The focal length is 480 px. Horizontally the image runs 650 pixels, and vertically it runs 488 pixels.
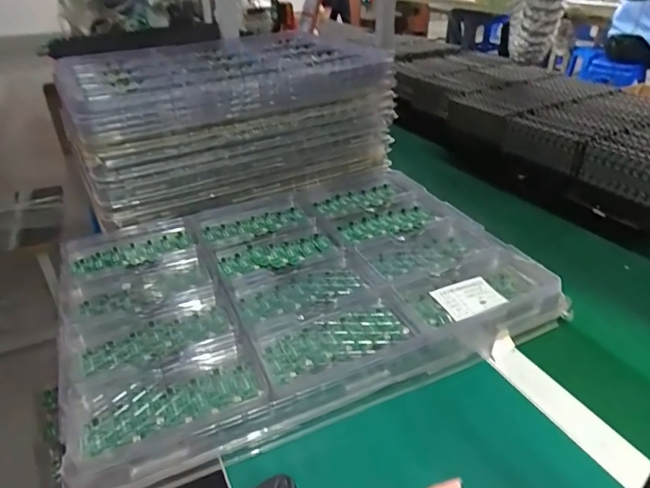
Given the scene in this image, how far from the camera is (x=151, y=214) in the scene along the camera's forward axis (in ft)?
2.554

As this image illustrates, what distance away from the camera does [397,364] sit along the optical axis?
0.487 meters

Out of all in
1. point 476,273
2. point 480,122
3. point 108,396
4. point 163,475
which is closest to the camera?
point 163,475

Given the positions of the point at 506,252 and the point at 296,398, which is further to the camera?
the point at 506,252

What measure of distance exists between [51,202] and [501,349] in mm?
1482

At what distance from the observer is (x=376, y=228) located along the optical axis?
71.7 cm

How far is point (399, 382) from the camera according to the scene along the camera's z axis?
490mm

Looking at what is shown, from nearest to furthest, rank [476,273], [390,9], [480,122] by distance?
[476,273], [480,122], [390,9]

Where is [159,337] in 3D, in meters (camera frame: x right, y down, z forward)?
(-0.187, 0.106, 0.540)

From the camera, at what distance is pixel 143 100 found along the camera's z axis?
697mm

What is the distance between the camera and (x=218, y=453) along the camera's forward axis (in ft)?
1.401

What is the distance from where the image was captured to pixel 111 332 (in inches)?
21.58

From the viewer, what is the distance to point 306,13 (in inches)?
58.19

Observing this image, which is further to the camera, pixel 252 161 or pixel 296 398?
pixel 252 161

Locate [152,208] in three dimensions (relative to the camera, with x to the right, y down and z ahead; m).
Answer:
(-0.280, -0.058, 0.778)

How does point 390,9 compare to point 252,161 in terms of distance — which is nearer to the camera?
point 252,161

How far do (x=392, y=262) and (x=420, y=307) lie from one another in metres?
0.096

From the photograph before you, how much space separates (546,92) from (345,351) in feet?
2.896

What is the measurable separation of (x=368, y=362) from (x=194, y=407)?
0.573 ft

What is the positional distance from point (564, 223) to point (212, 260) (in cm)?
58.7

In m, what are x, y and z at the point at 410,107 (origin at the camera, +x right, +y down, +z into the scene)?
(0.224, -0.357, 1.248)

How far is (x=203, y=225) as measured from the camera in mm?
745

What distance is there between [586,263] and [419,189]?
287 mm
